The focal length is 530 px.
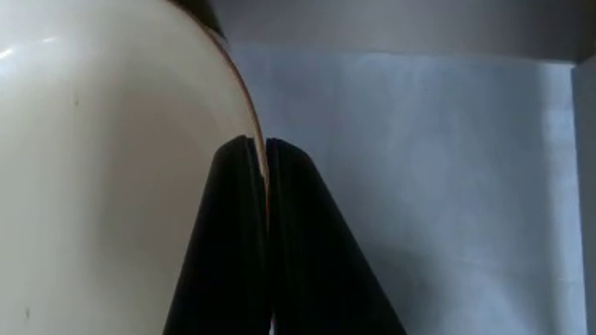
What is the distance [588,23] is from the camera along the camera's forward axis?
553mm

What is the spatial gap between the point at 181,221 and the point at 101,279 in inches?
1.36

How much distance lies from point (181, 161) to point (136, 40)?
0.133 feet

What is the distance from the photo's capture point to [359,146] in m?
0.731

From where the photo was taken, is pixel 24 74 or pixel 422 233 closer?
pixel 24 74

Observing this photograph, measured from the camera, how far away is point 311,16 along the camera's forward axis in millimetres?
635

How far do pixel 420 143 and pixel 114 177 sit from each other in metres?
0.592

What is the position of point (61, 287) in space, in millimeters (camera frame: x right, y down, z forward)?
(-78, 40, 162)

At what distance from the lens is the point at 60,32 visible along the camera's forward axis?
6.39 inches

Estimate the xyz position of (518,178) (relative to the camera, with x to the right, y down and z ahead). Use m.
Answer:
(0.269, 0.014, 0.692)

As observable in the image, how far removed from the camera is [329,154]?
2.433 feet

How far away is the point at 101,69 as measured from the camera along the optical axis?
163 mm

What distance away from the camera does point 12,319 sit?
0.522ft

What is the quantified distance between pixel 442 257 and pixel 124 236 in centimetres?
62.0

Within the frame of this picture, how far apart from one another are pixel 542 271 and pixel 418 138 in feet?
0.735

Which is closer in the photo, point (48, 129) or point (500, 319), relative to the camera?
point (48, 129)

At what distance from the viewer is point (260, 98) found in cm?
75.5

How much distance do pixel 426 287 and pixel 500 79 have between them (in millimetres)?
286

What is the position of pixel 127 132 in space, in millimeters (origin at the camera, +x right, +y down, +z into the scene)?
(-55, -12, 163)

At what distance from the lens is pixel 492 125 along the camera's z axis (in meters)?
0.693

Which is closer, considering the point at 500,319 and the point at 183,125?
the point at 183,125
